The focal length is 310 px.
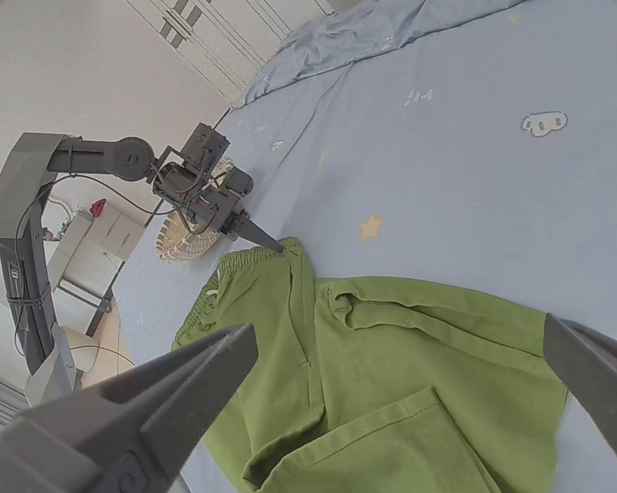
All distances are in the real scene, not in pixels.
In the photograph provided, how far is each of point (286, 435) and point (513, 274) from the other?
24.0 centimetres

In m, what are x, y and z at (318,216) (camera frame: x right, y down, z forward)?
(0.014, -0.043, 0.467)

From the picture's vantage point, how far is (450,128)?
353 mm

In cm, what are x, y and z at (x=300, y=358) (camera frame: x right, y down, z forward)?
(-1.1, 11.3, 32.3)

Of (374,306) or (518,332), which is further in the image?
(374,306)

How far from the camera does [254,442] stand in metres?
0.30

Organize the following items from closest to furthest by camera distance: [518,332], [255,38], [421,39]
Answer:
[518,332] < [421,39] < [255,38]

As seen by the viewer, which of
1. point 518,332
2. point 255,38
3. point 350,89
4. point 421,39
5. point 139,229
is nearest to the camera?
point 518,332

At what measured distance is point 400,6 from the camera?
577 mm

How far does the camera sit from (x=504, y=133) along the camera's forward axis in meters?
0.29

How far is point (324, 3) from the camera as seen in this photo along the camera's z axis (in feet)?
3.82

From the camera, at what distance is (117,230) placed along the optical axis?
3051 millimetres

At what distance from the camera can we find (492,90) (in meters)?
0.33

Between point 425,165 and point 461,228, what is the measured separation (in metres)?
0.11

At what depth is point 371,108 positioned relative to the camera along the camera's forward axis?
0.52m

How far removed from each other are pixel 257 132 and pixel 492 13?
0.72 m

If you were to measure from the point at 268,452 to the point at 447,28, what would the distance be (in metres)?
0.72

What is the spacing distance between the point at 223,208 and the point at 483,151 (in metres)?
0.33

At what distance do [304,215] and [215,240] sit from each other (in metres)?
0.24

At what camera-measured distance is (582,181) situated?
7.94 inches

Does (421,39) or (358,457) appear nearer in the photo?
(358,457)

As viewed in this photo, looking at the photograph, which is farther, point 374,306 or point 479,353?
point 374,306

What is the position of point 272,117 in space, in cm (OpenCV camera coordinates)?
(-12.1, -37.8, 89.8)
